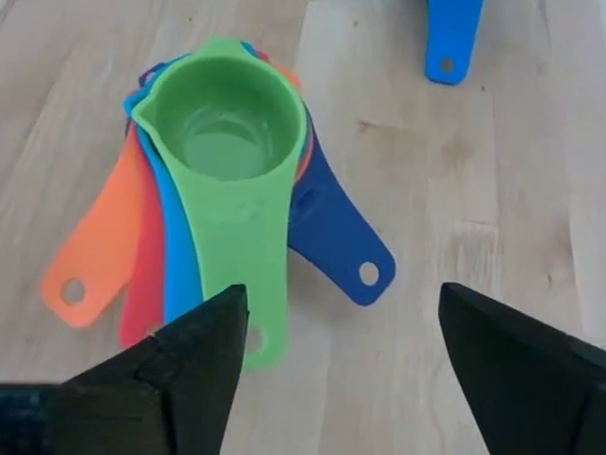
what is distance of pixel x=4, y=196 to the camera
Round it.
22 cm.

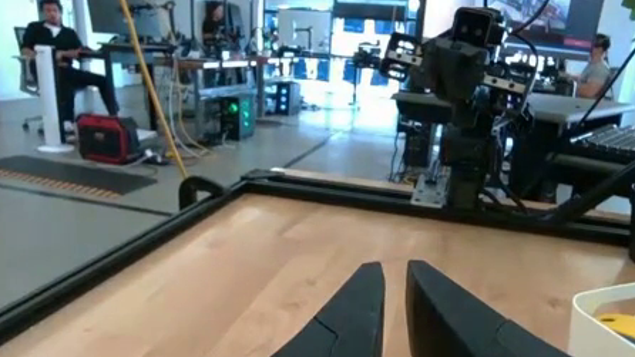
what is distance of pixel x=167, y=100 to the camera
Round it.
456 cm.

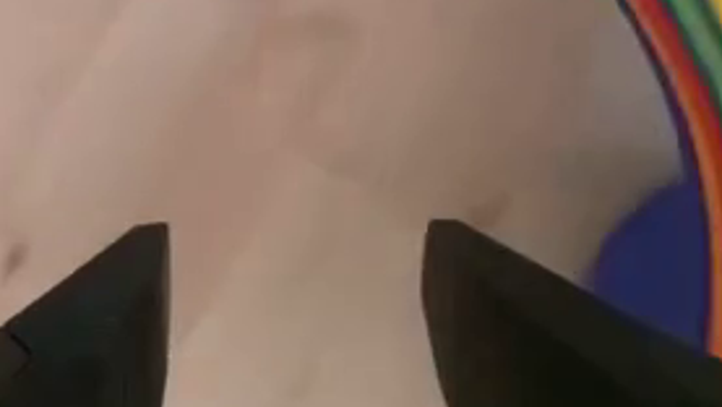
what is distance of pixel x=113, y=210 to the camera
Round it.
17 cm.

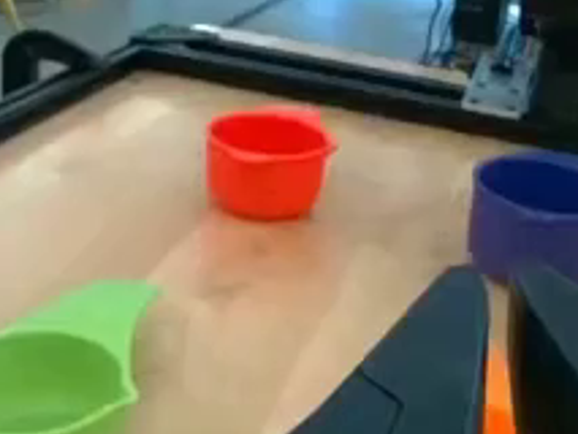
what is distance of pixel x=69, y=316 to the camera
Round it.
37 cm.

